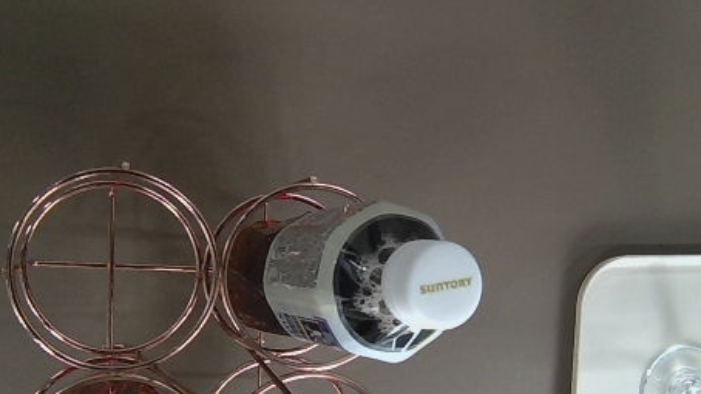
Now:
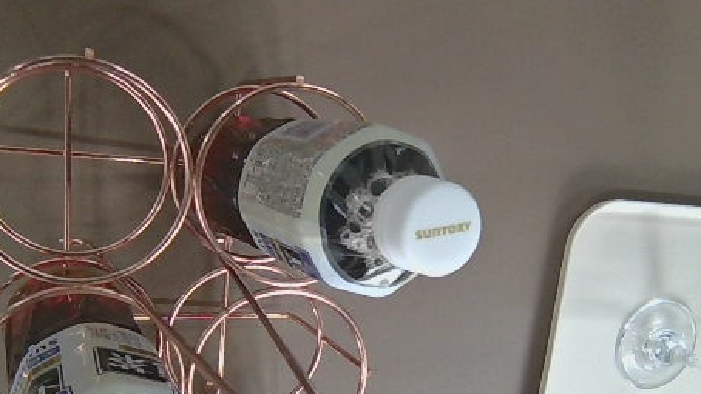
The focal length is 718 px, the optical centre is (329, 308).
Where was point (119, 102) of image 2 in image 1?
[153, 215]
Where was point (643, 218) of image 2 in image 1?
[652, 270]
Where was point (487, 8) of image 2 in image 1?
[476, 96]
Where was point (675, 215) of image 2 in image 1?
[683, 264]
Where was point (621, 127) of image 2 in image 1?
[618, 188]
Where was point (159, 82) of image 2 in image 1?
[186, 194]
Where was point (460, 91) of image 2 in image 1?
[460, 172]
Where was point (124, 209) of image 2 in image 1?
[163, 307]
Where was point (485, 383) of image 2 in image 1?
out of view
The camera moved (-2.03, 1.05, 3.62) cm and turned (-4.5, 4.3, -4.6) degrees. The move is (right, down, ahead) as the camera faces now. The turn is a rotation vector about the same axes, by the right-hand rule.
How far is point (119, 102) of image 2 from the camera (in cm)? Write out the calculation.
In image 1: (153, 215)
Lens distortion: small
With the camera's turn undone = (153, 215) rotated by (4.5, -4.3, 4.6) degrees = (102, 138)
Shift in y = 138 - 102 = 36 px
Pixels from centre = 138 - 308 = -170 px
Depth = (focal length · move down - pixels from centre · move ahead) / shift = (718 · 1.05 - (-170) · 3.62) / 36 = (753.9 - (-615.4)) / 36 = 1369.3 / 36 = 38.0 cm
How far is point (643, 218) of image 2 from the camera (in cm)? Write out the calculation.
In image 1: (652, 270)
Lens distortion: small
With the camera's turn undone = (652, 270) rotated by (4.5, -4.3, 4.6) degrees = (595, 239)
Shift in x = 595 - 643 = -48 px
Pixels from centre = 595 - 329 = 266 px
Depth = (focal length · move right - pixels from centre · move ahead) / shift = (718 · (-2.03) - 266 · 3.62) / (-48) = (-1457.54 - 962.92) / (-48) = -2420.46 / (-48) = 50.4 cm
